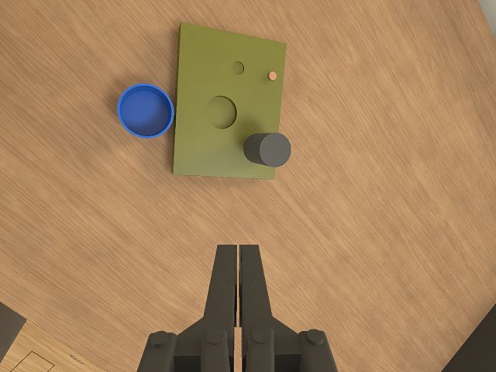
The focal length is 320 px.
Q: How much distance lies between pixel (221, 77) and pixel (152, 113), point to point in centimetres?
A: about 10.4 centimetres
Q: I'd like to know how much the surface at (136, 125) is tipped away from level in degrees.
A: about 0°
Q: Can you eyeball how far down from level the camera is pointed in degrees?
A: about 69°
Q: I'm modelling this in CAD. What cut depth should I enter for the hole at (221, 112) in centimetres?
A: about 1.2 centimetres
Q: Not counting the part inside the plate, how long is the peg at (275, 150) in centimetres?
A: about 6.5 centimetres
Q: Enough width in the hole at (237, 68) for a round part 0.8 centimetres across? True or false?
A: true
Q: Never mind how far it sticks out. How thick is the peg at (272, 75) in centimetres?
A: about 1.1 centimetres
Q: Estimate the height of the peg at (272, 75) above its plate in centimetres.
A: about 0.7 centimetres
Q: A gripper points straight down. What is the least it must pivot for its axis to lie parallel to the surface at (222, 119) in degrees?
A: about 90°
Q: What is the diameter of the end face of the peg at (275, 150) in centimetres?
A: about 4.3 centimetres
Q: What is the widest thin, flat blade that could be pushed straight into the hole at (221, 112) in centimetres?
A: about 4.4 centimetres
